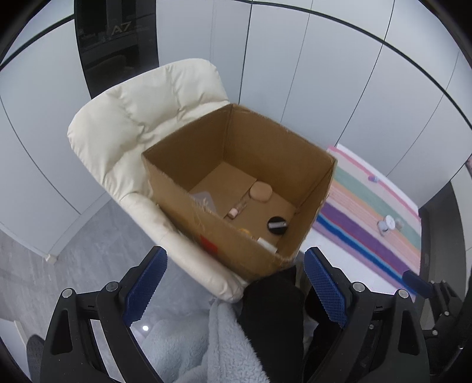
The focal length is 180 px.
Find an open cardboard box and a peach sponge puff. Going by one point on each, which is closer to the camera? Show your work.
Open cardboard box: at (310, 188), depth ~ 45.1 cm
Peach sponge puff: at (260, 191), depth ~ 52.4 cm
Depths: 45.1 < 52.4
Closer to the camera: open cardboard box
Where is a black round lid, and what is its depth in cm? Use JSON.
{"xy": [276, 225], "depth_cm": 47.1}
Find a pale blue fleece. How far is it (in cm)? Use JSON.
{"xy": [212, 338], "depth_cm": 21.9}
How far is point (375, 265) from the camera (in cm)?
39.4
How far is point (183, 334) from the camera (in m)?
0.299
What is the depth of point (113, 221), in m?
0.869
